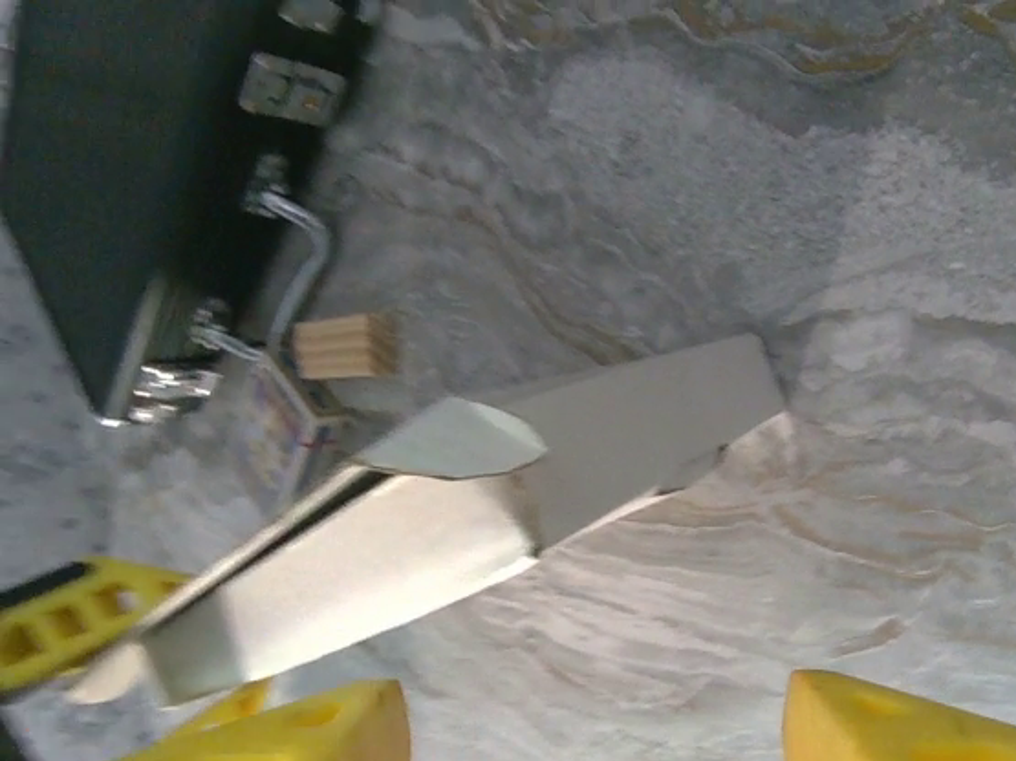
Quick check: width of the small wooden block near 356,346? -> Close to 2.8 cm.
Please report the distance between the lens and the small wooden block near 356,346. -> Roughly 33.8 cm.
